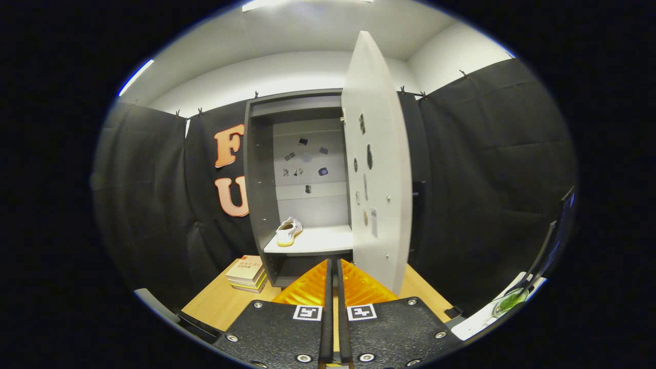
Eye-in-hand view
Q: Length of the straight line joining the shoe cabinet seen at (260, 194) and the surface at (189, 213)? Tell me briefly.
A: That's roughly 79.1 cm.
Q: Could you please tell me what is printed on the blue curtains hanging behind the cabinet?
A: The curtains behind the cabinet are actually black rather than blue, and no print is visible on them.
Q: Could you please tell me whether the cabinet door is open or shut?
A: It is open.
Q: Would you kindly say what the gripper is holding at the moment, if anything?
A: The gripper does not appear to be holding anything.
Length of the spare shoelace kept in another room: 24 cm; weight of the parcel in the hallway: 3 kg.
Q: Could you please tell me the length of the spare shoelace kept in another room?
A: 24 cm
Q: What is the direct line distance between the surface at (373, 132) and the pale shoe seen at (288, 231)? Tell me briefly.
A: I get 48.9 cm.
